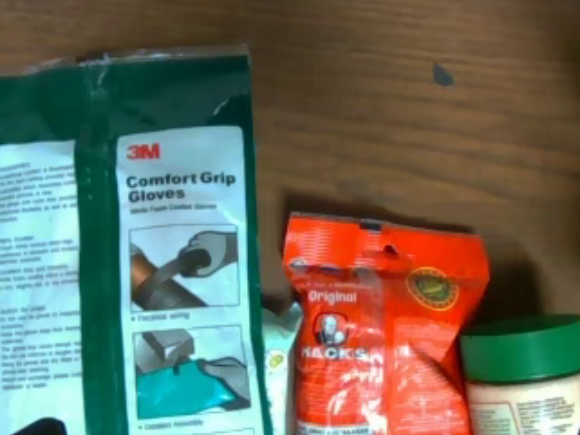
1. Range to the spot at (280, 67) in centimetres? Use a full sentence.
In this image, the depth of the spot at (280, 67) is roughly 33.6 centimetres.
2. Which lies at the greater depth: the spot at (159, 309) or the spot at (355, 139)? Use a full sentence.
Between the spot at (159, 309) and the spot at (355, 139), the object deeper in the scene is the spot at (355, 139).
3. Looking at this photo, is the spot at (35, 408) or the spot at (167, 2) farther from where the picture was taken? Use a full sentence.
Of the spot at (35, 408) and the spot at (167, 2), the one sitting further away is the spot at (167, 2).
4. What's the z-distance of the spot at (443, 286) from the camera in centimetres? Use a full sentence.
The camera is separated from the spot at (443, 286) by 30.4 centimetres.
5. In this picture, how far from the camera is the spot at (232, 58) in centimetres? Use a full sentence.
Looking through the camera, the spot at (232, 58) is about 30.1 centimetres away.
